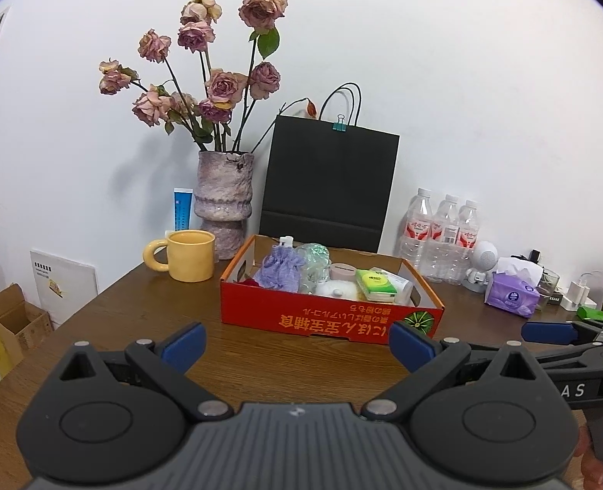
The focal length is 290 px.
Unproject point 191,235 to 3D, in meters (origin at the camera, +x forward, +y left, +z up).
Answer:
(0.561, 0.224, 0.021)

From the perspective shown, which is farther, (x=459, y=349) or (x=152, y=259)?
(x=152, y=259)

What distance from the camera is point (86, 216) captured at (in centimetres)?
73.6

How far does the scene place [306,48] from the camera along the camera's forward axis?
1.905ft

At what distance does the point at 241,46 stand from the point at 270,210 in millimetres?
434

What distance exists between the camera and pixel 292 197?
1.879 ft

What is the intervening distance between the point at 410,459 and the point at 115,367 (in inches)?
3.60

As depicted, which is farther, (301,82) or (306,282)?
(301,82)

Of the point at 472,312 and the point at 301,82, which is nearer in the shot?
the point at 472,312

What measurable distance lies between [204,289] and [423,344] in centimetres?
44.9

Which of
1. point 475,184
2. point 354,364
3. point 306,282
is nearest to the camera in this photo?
point 354,364

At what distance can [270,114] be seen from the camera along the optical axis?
0.635m

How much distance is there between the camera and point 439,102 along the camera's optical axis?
1.964 feet

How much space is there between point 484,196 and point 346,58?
503 mm

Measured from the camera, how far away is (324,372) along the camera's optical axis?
1.093 feet

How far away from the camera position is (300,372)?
1.074 feet

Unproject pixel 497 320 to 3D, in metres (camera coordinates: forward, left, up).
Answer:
(0.509, -0.430, -0.162)

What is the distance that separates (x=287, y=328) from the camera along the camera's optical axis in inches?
15.69

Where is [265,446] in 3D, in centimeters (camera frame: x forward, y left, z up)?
(4.5, 0.7, -3.9)

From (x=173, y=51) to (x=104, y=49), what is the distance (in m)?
0.283

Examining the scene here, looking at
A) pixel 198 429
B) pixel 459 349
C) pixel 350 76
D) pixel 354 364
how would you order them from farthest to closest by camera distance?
1. pixel 350 76
2. pixel 354 364
3. pixel 459 349
4. pixel 198 429

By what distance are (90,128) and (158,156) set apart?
292mm

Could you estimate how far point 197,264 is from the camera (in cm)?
50.3
